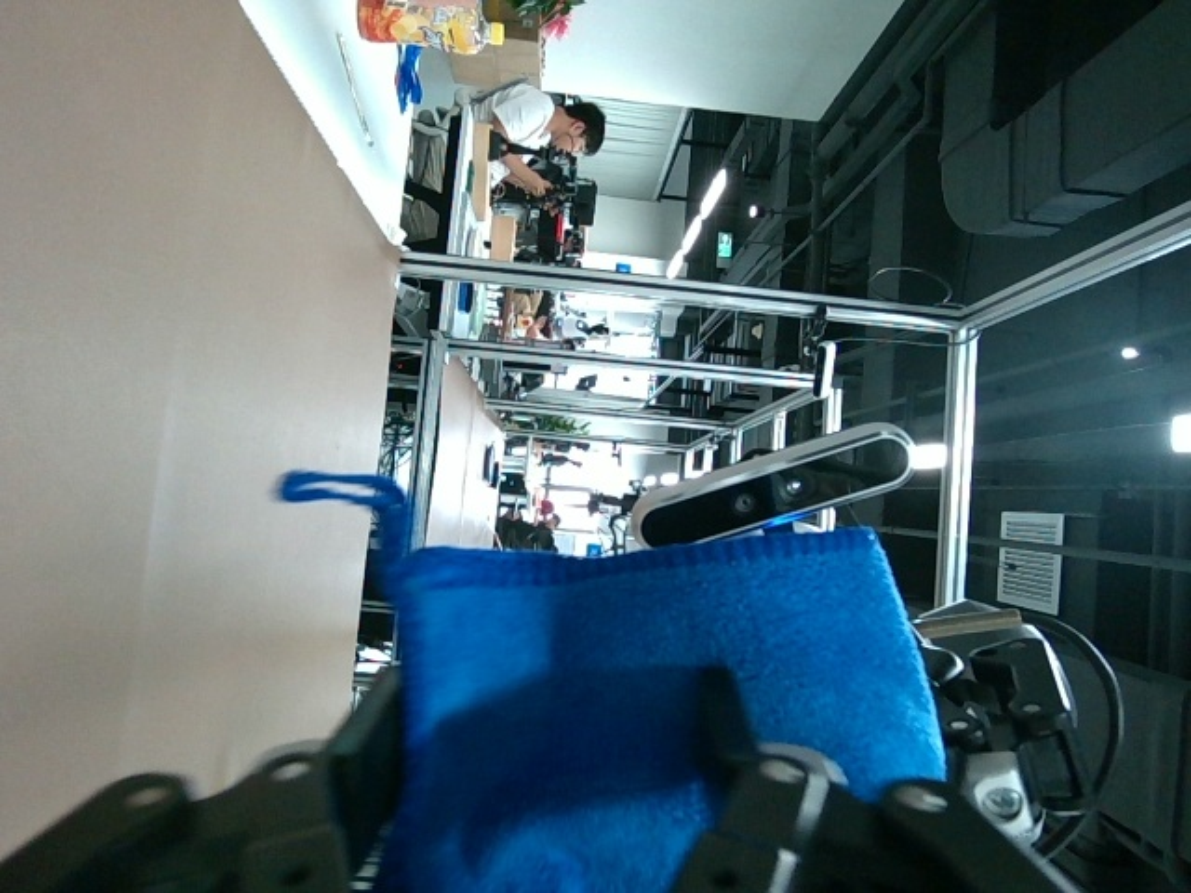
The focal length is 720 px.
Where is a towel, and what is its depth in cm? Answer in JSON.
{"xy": [555, 776], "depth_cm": 13.7}
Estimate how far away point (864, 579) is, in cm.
15.7
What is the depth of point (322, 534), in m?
1.089
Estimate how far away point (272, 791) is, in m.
0.109
